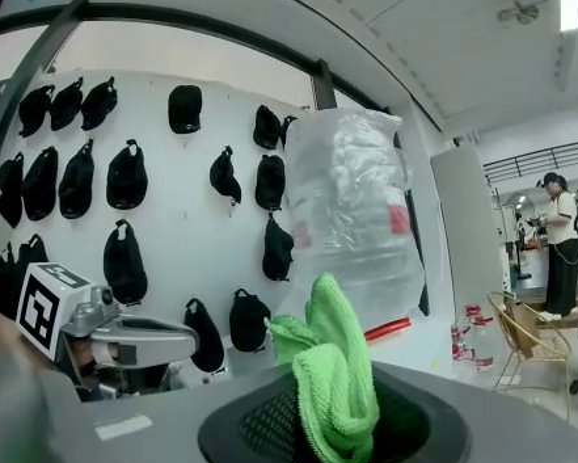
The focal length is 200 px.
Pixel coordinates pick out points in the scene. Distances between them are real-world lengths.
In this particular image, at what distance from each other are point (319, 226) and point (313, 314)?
0.256 meters

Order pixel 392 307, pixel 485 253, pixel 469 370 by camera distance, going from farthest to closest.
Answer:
pixel 485 253 → pixel 469 370 → pixel 392 307

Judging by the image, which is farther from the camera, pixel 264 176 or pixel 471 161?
pixel 471 161

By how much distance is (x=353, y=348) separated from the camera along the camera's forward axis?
7.9 centimetres

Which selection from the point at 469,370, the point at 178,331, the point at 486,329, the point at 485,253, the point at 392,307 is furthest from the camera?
the point at 485,253

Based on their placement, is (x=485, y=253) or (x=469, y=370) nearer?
(x=469, y=370)

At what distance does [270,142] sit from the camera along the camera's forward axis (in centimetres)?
102.8

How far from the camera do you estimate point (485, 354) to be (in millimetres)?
706

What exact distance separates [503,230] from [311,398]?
264.3 centimetres

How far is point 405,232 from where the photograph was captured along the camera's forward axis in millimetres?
326

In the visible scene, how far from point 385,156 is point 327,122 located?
133 mm

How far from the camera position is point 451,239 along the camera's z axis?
4.311 ft

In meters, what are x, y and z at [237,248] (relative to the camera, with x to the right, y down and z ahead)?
(-0.216, 0.068, 0.846)

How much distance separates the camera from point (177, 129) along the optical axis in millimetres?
811

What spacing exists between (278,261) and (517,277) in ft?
11.058

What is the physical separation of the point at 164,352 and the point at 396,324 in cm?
36.0

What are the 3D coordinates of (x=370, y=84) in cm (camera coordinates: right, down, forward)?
(69.0, -144.8, 162.6)

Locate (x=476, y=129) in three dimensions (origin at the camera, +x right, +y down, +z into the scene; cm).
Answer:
(251.8, -162.5, 193.9)

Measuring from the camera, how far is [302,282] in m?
0.389

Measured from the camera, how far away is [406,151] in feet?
5.625

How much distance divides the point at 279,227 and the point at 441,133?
3000 millimetres

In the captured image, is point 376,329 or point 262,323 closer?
point 376,329

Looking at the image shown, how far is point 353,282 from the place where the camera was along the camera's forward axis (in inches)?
11.85
